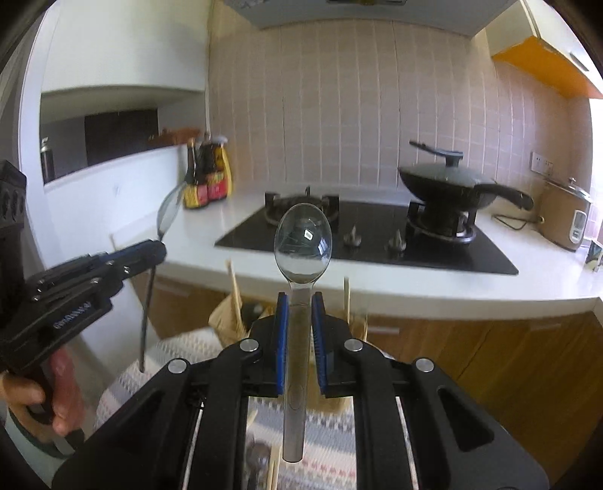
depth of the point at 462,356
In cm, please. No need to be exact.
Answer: I'd say 40 centimeters.
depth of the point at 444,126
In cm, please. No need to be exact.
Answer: I'd say 66 centimeters.
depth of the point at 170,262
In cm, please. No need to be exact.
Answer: I'd say 47 centimeters.
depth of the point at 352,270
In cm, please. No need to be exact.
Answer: I'd say 42 centimeters.
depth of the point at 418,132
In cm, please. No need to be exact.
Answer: I'd say 71 centimeters.
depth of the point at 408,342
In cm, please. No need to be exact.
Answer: I'd say 41 centimeters.
